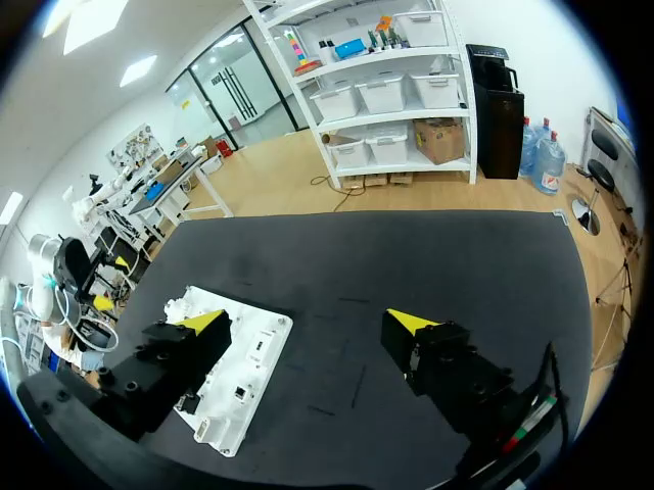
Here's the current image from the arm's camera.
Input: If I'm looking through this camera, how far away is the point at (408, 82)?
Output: Roughly 1.0 m.
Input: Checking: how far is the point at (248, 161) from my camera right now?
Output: It's about 3.0 m away.
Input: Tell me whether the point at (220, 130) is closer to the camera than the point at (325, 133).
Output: Nope
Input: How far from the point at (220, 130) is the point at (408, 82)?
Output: Somewhere around 3.4 m.
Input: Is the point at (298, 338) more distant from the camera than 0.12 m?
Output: Yep
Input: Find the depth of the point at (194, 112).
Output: About 3.0 m from the camera.
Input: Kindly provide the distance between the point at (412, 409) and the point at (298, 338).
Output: Roughly 0.2 m in a straight line.
